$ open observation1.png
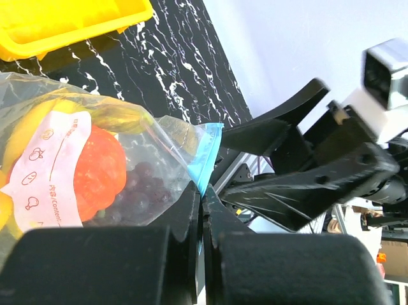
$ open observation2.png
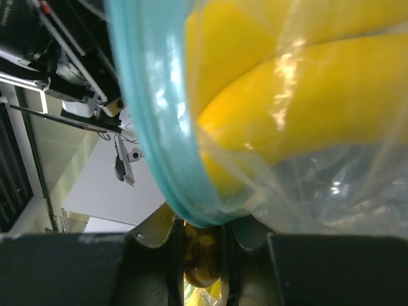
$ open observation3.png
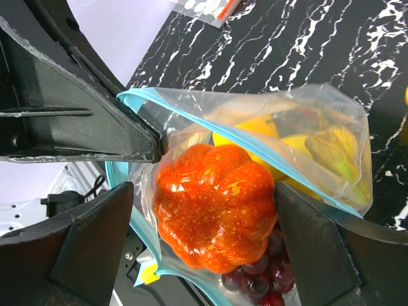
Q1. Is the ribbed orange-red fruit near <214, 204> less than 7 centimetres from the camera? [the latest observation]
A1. nope

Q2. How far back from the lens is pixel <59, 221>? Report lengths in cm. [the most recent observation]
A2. 8.6 centimetres from the camera.

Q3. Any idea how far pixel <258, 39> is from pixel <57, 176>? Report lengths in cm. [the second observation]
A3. ~415.9 centimetres

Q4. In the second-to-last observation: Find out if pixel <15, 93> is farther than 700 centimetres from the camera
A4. nope

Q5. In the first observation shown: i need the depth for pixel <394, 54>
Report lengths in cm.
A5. Estimated at 18.1 centimetres.

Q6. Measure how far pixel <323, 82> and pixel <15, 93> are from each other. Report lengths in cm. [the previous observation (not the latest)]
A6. 377.3 centimetres

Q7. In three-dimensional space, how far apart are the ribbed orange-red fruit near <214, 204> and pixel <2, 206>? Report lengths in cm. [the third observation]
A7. Just about 39.0 centimetres.

